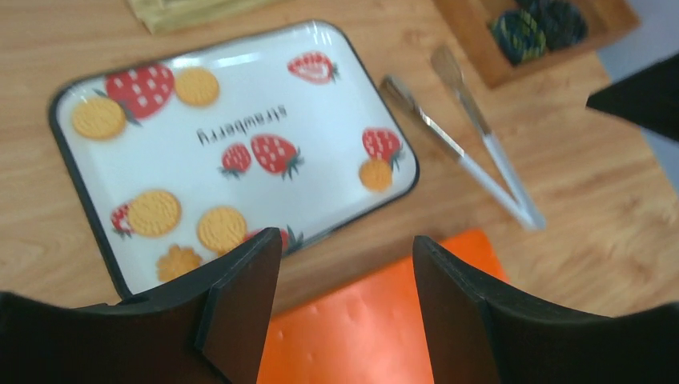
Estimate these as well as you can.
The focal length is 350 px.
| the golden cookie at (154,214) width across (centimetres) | 5.0 |
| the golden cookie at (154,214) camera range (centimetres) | 34.8 |
